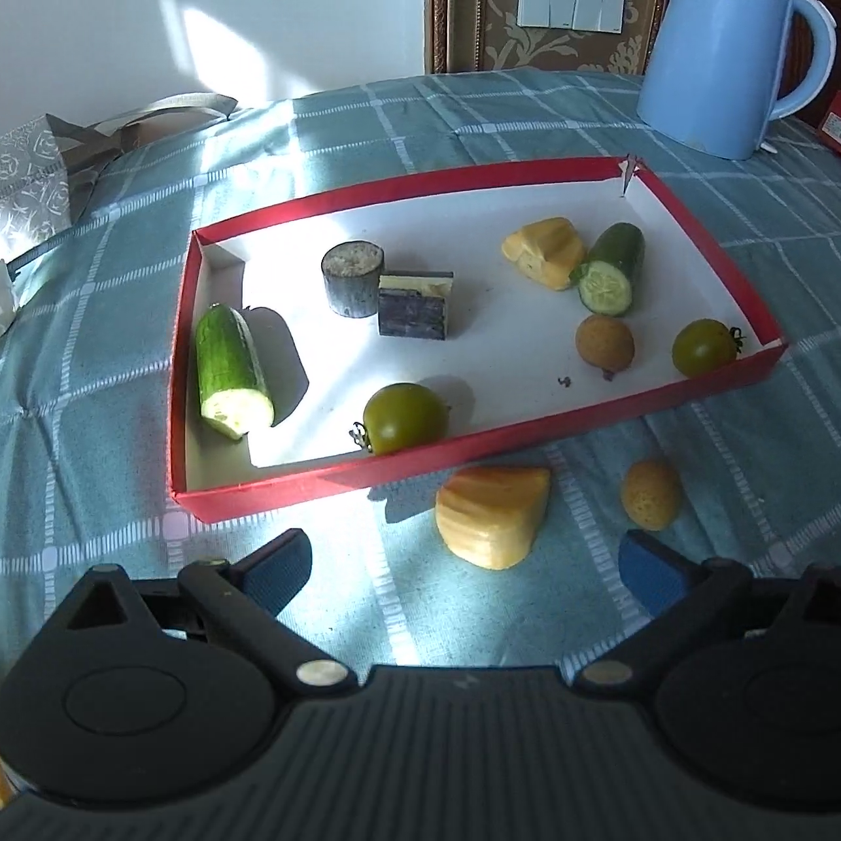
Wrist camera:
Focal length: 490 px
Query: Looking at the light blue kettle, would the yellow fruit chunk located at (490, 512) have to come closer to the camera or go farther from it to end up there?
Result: Farther.
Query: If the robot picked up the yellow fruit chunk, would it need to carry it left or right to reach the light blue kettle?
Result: Right.
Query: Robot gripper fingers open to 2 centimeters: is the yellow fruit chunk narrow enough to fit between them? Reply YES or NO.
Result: NO.
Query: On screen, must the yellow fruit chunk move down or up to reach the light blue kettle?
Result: Up.
